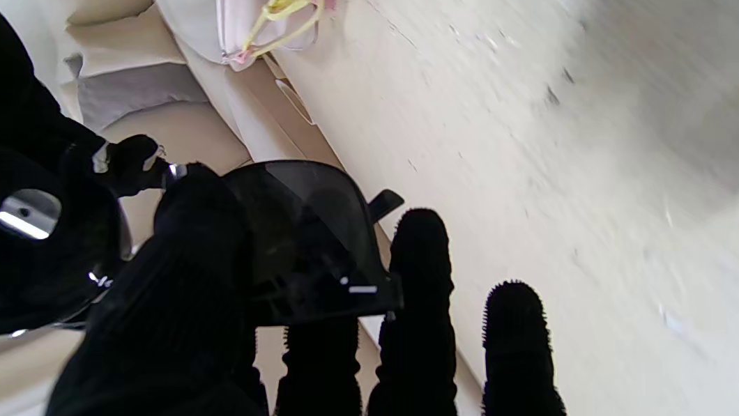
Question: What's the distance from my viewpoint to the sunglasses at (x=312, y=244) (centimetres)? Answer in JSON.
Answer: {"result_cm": 10.4}

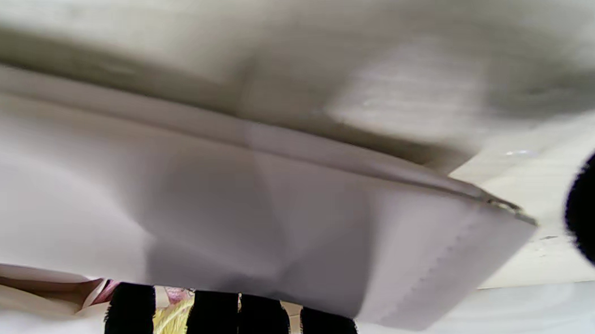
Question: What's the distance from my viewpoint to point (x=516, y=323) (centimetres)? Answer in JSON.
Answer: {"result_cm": 52.3}

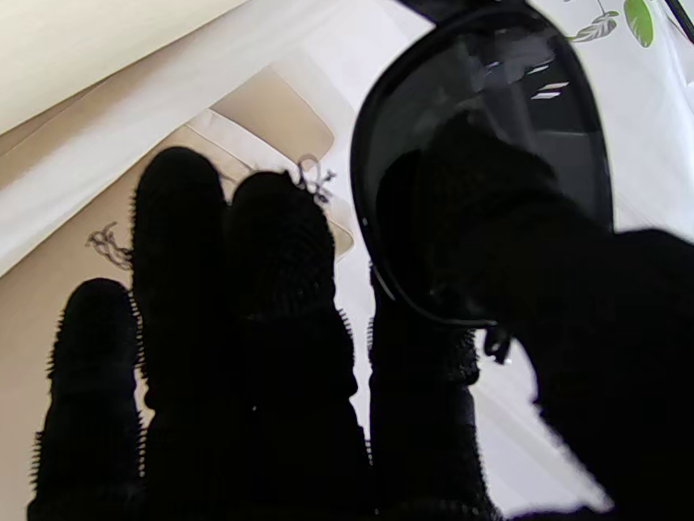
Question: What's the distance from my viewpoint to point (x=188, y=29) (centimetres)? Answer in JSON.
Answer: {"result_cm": 42.7}

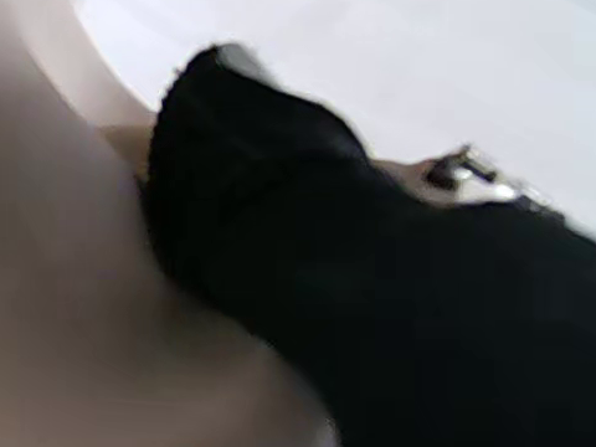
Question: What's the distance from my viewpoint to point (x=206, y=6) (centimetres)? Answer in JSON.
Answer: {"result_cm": 51.4}

